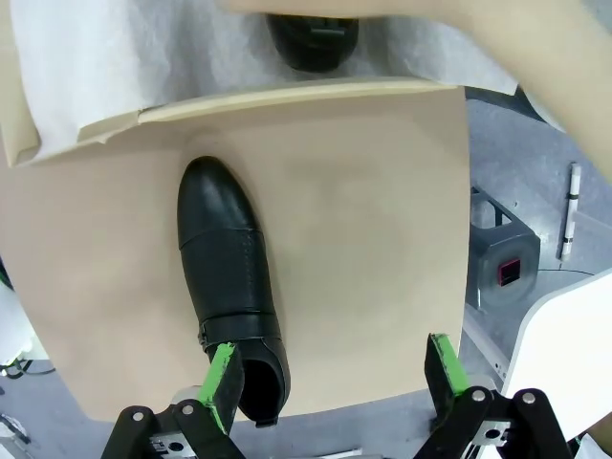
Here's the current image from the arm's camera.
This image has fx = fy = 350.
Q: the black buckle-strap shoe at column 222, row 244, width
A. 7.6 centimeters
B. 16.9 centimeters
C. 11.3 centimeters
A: A. 7.6 centimeters
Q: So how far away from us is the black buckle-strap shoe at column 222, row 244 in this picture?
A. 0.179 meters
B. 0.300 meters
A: B. 0.300 meters
